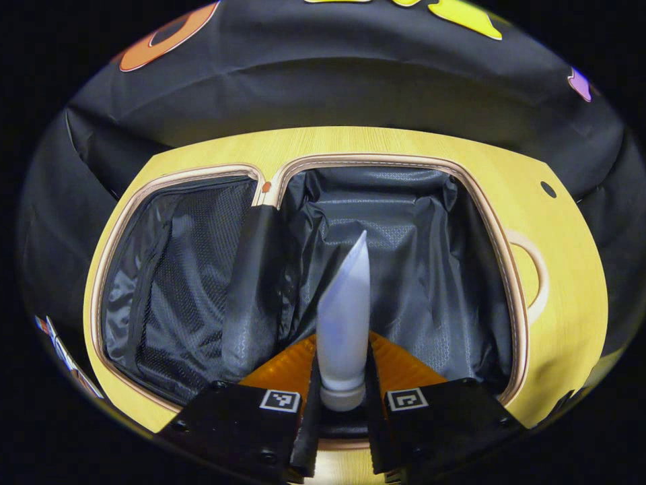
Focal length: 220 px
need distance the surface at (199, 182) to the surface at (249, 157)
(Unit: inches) 5.2 inches
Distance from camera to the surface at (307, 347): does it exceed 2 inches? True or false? true
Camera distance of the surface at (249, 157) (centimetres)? 32.5 centimetres
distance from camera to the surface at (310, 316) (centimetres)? 18.5 centimetres
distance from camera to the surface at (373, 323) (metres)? 0.177 metres
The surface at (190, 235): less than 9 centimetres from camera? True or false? false
